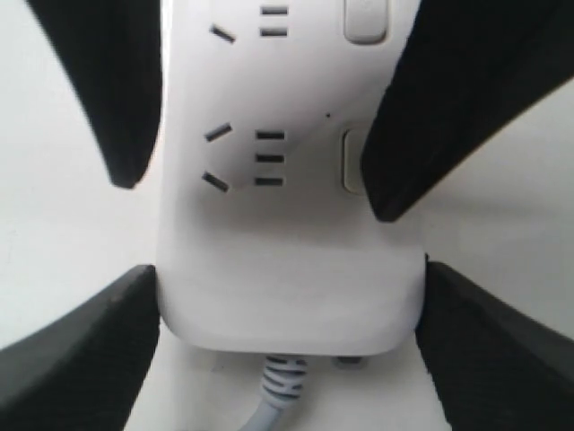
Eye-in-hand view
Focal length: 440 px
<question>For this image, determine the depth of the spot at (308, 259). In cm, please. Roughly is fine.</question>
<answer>About 11 centimeters from the camera.</answer>
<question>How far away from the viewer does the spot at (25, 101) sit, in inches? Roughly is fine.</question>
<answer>Looks like 6 inches.</answer>
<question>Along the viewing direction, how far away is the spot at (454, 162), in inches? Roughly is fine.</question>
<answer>3 inches from the camera.</answer>
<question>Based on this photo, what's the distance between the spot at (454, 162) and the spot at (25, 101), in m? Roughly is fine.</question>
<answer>That's roughly 0.14 meters.</answer>
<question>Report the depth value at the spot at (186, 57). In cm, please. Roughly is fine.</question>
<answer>12 centimeters.</answer>
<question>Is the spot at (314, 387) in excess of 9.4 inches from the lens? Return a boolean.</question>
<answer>False</answer>
